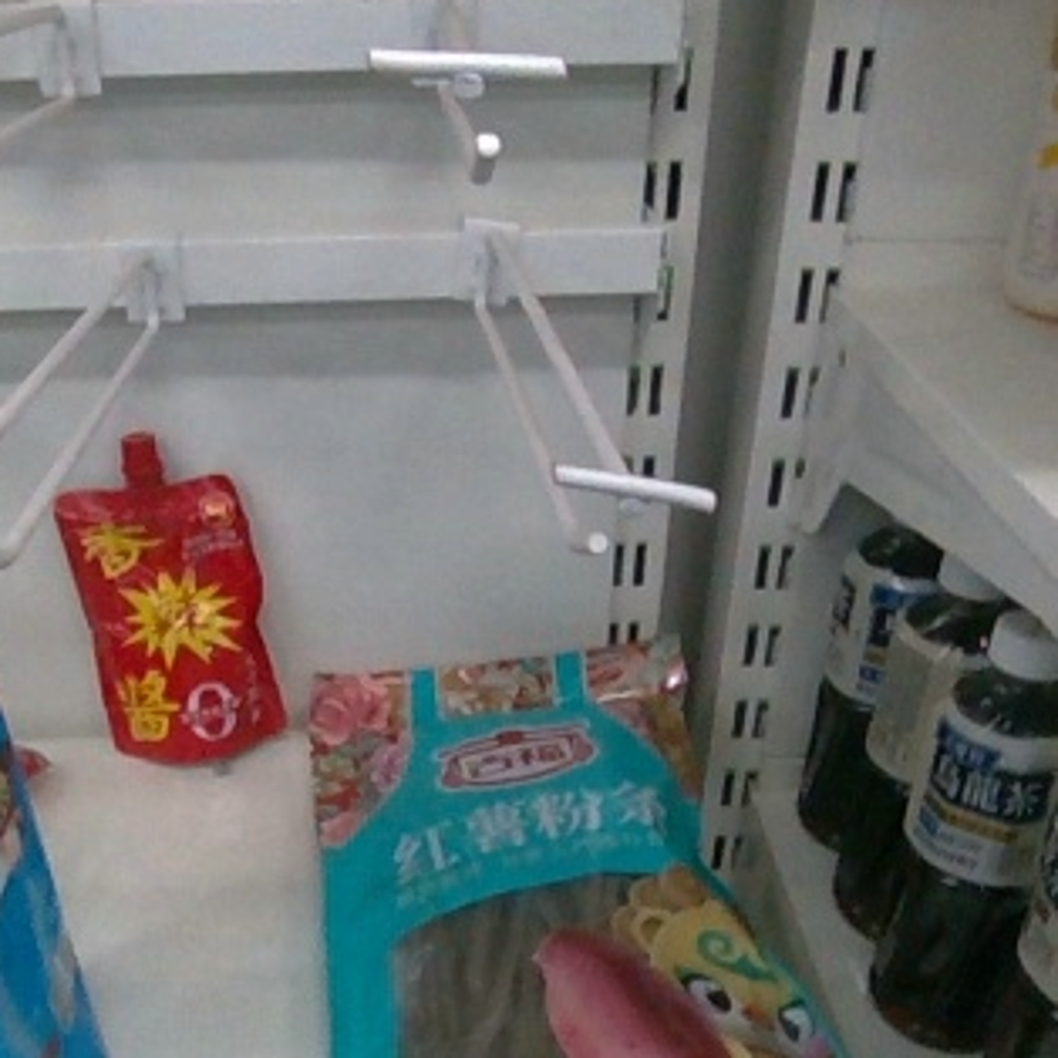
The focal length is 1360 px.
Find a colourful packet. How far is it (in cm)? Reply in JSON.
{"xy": [160, 550], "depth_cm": 68.5}
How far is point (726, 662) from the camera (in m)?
0.75
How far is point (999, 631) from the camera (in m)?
0.55
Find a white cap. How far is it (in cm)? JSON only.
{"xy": [1019, 645], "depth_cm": 53.7}
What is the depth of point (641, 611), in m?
0.74
